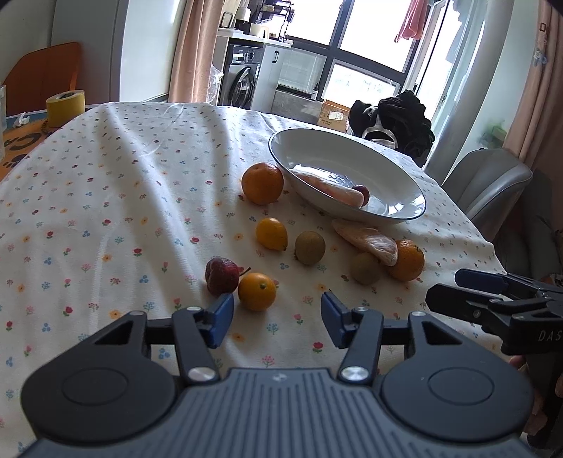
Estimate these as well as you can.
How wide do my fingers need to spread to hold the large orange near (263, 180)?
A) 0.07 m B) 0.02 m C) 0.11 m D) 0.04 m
D)
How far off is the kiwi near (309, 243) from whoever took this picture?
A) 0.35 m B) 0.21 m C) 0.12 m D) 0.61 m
B)
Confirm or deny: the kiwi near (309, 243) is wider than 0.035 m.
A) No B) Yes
A)
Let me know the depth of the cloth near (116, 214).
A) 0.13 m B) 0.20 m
B)
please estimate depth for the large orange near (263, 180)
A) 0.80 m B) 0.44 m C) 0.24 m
C)
